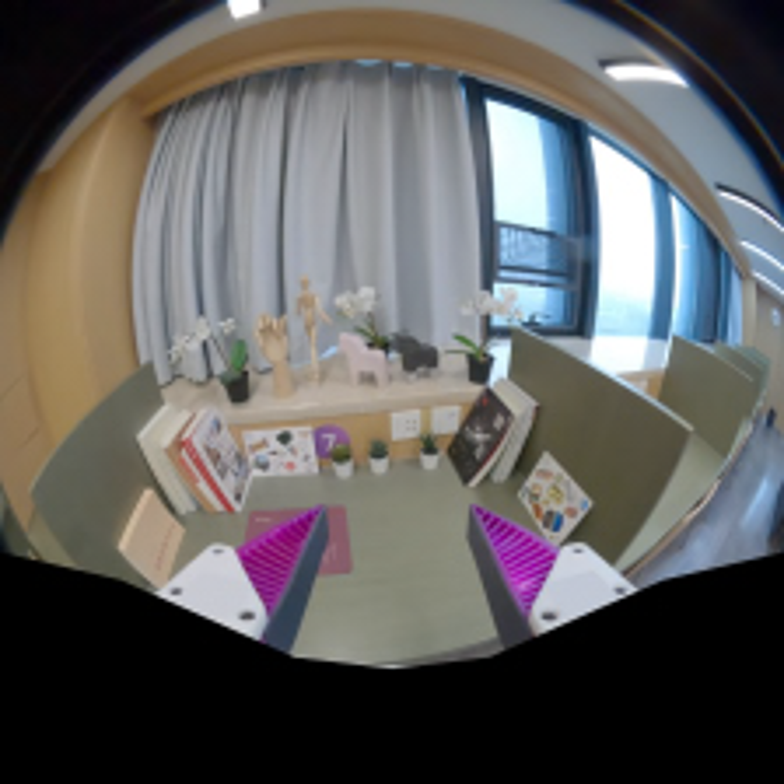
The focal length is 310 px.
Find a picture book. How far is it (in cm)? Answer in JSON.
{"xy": [484, 432], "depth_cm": 81.2}
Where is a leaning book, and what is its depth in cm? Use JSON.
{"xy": [183, 449], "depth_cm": 62.4}
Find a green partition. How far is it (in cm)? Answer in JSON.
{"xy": [603, 428], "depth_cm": 50.4}
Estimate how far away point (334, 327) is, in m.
1.145
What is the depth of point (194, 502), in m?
0.692
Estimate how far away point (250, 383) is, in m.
0.974
